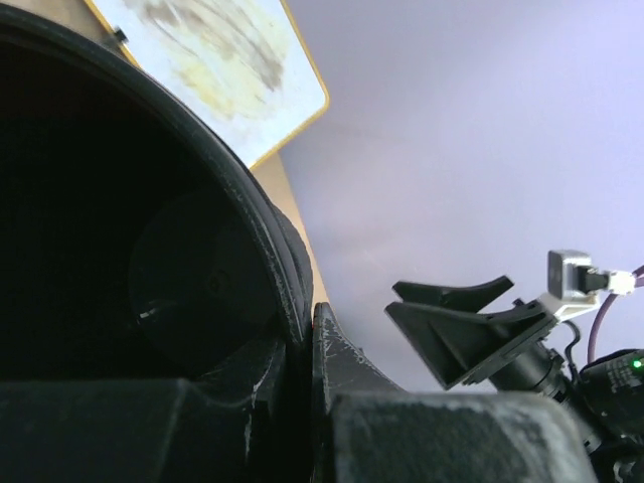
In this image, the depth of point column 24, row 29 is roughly 9.6 cm.
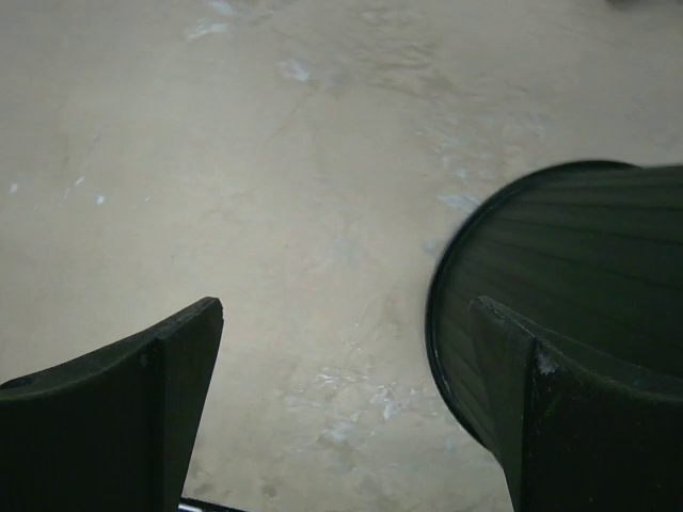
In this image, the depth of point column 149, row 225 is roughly 32.7 cm.
